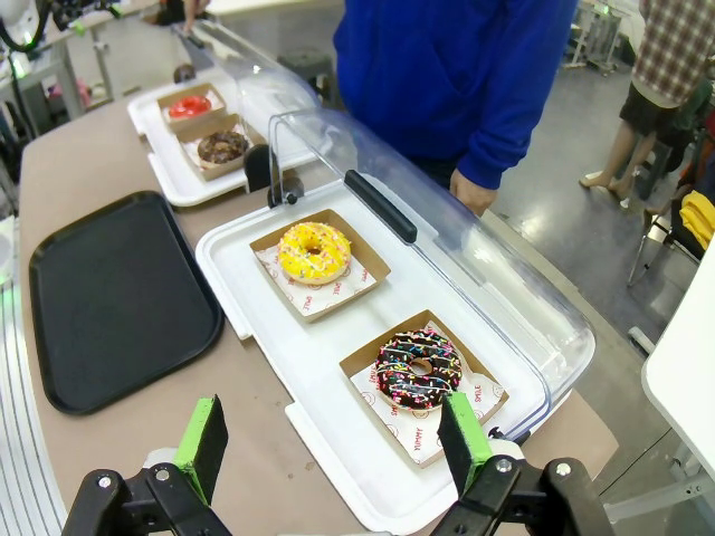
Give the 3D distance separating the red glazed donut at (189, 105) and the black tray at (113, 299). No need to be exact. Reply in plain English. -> About 47 cm.
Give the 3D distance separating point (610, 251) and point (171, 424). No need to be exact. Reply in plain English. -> About 216 cm.
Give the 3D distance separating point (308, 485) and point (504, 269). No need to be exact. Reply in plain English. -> About 28 cm.
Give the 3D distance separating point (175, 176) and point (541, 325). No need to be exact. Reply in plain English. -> About 62 cm.
